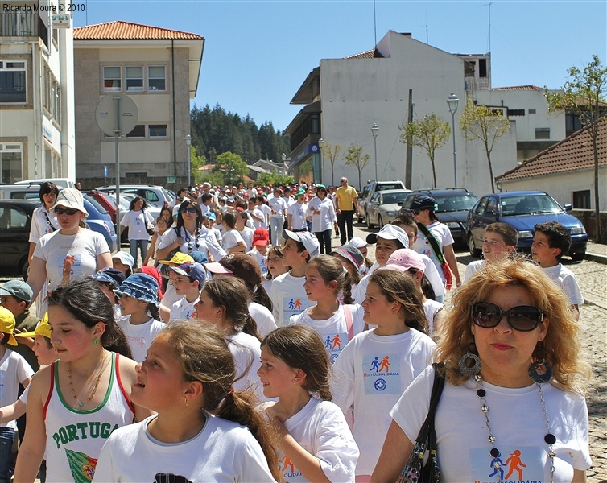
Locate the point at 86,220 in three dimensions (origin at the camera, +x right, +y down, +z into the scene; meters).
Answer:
(-4.66, -0.46, 17.41)

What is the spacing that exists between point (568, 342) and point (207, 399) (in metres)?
1.31

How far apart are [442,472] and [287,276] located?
14.2 ft

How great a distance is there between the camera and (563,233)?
686 cm

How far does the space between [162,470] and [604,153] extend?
93.3 feet

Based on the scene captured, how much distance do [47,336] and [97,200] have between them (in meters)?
18.7

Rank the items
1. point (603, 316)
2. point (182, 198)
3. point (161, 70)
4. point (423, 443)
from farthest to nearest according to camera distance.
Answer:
point (161, 70), point (182, 198), point (603, 316), point (423, 443)

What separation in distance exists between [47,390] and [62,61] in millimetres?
41424

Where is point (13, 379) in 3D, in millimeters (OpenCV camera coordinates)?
(-1842, 877, 5145)

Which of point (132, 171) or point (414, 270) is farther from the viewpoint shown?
point (132, 171)

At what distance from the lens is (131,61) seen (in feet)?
172

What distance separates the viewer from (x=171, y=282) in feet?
22.6

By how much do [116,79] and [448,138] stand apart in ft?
71.0

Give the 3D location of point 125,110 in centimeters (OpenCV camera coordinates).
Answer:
(-244, -180, 1116)

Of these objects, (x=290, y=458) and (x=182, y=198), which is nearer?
(x=290, y=458)

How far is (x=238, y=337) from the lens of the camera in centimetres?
474

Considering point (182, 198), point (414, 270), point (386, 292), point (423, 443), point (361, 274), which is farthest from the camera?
point (182, 198)

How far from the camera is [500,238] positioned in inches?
281

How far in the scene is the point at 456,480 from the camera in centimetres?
271

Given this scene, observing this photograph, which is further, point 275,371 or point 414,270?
point 414,270

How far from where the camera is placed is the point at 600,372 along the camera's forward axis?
8.80m

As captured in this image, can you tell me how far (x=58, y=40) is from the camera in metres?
41.2

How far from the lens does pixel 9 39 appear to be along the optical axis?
1323 inches
